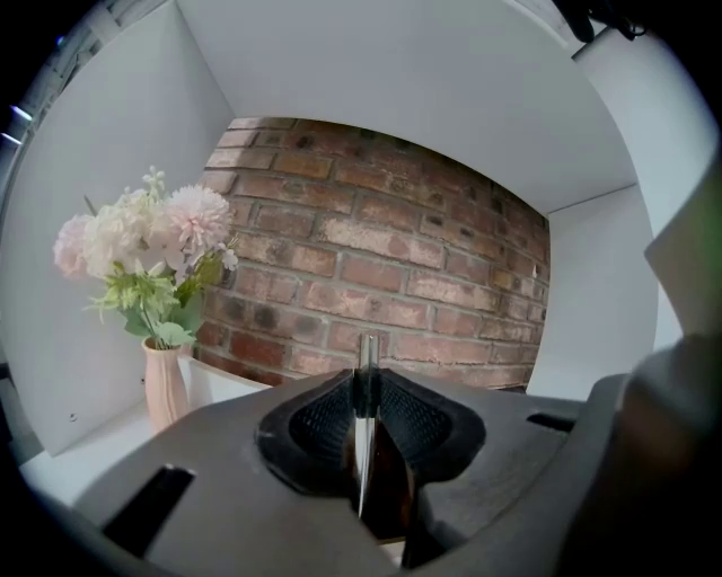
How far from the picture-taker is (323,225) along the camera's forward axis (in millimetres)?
281

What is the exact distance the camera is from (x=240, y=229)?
26.2 cm

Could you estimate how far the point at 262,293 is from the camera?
26.8cm

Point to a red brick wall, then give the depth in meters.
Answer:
[396,248], 0.298 meters

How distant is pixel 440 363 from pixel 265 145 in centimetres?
57.6

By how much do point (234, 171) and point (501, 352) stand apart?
720 mm

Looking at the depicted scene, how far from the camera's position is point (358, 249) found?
0.289 m

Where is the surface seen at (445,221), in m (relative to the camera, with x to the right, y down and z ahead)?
(0.166, -0.134, 0.311)

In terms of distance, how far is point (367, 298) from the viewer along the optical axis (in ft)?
0.954

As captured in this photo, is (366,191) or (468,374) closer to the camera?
(366,191)

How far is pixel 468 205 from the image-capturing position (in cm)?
32.0

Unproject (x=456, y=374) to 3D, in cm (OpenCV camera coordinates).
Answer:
(20.0, 18.7, 31.4)

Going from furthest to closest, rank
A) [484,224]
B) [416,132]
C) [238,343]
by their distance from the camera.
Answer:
[484,224]
[238,343]
[416,132]

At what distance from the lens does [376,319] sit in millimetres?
293

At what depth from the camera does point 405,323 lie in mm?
300

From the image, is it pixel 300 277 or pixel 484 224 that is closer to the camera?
pixel 300 277

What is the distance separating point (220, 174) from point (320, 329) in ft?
1.256

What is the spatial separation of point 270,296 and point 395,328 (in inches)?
8.88
